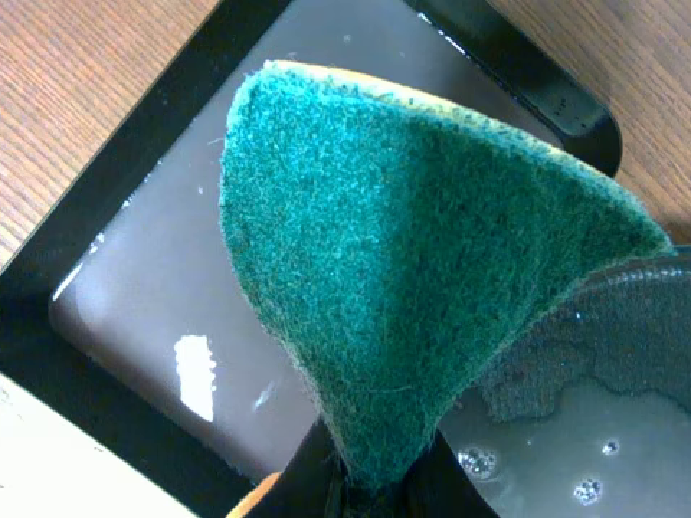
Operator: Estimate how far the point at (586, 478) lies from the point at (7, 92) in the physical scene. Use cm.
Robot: roughly 38 cm
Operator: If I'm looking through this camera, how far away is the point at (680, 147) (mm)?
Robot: 255 mm or so.
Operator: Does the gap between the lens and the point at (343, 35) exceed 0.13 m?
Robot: Yes.
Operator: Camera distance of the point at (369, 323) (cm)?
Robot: Estimated at 7 cm.
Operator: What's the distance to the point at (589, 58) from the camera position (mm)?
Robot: Looks like 251 mm.
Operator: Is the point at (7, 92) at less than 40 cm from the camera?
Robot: Yes.
